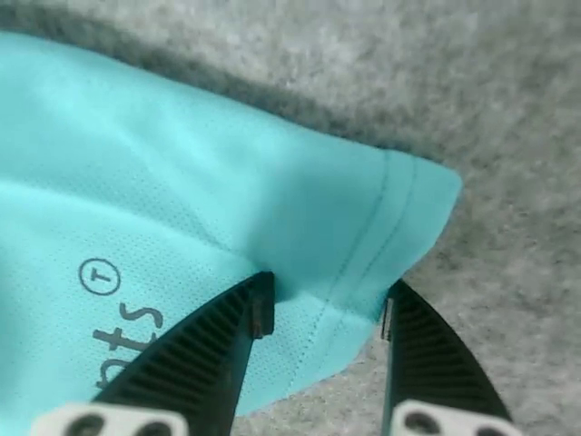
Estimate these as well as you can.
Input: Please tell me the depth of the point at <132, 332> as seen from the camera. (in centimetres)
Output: Around 13 centimetres.
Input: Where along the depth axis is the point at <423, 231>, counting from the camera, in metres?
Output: Estimated at 0.10 metres.
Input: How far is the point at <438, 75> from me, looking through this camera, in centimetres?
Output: Looks like 9 centimetres.
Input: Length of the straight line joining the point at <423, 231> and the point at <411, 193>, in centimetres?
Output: About 1 centimetre.
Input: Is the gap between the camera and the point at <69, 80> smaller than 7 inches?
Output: Yep.
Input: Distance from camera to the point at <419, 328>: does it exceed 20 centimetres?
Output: Nope.
